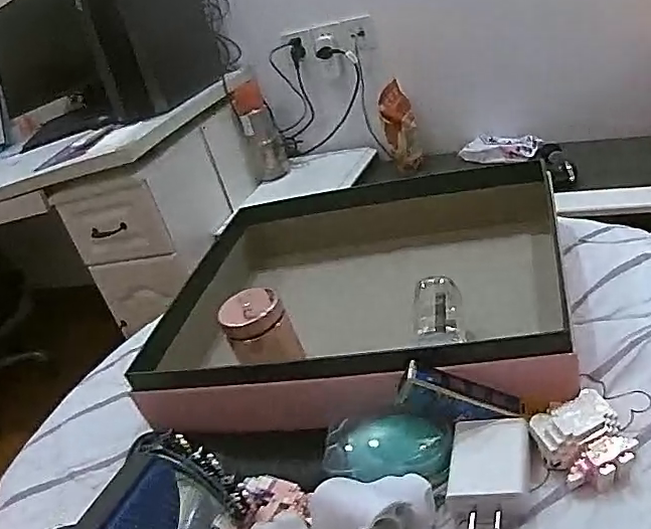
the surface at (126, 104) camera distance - 142.3 centimetres
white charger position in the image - (489, 468)
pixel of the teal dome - (393, 445)
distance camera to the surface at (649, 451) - 27.9 centimetres
